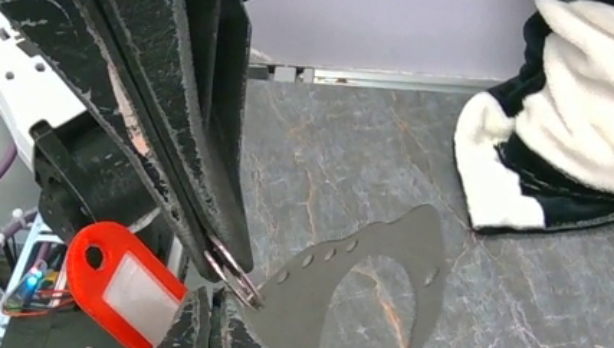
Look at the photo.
Operator: the surface at (473, 17) further from lens than the surface at (144, 304)
Yes or no?
Robot: yes
Operator: Compute the depth difference, the surface at (601, 235) minus the surface at (206, 176). [m] Roughly is fine.
Robot: 0.37 meters
Operator: Camera-to-surface at (347, 28) range, in m? Roughly is fine.
Robot: 0.66 meters
Operator: Distance between the surface at (601, 235) and the surface at (347, 28) please
[m] Roughly is fine.
Robot: 0.31 meters
Operator: From the camera's viewpoint, is the surface at (371, 200) closer in than the surface at (506, 36)? Yes or no?
Robot: yes
Operator: Estimate, in the real 3D scene, the distance from the surface at (144, 304) to the surface at (473, 17). [m] Roughly is fine.
Robot: 0.56 meters
Operator: Estimate the true distance between the surface at (506, 36) and the surface at (206, 176). [m] Roughly is fine.
Robot: 0.56 meters
